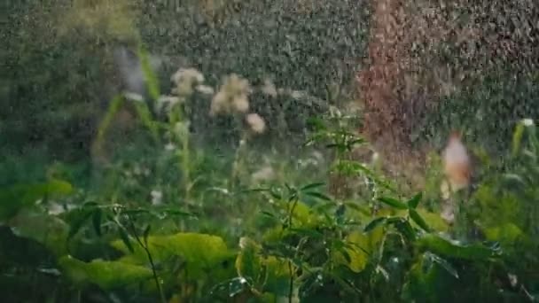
[INFO] line length the wet leaf at (103, 272) to the blurred white blossom at (186, 81) (feet): 1
